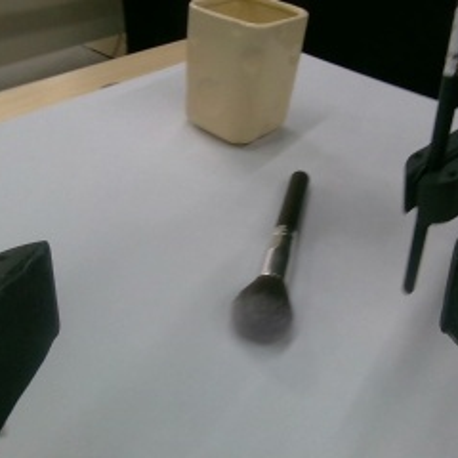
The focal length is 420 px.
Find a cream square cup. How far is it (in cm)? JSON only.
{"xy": [245, 67], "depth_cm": 32.9}
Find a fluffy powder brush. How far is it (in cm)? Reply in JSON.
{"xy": [279, 256], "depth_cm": 26.1}
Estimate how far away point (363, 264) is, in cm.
28.6
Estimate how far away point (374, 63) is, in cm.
91.9
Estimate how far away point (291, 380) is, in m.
0.219
